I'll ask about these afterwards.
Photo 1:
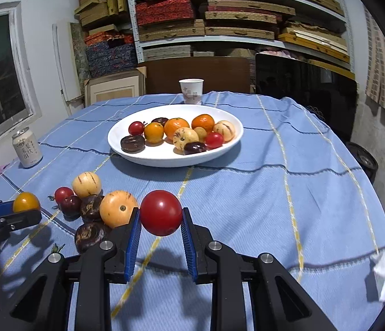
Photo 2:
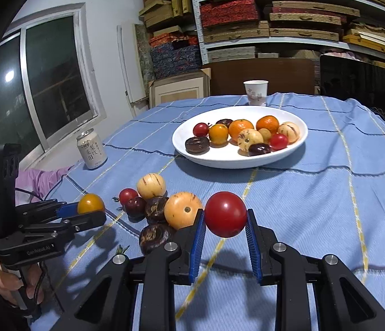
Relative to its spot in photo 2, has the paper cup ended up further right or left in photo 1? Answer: Left.
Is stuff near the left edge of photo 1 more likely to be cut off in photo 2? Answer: No.
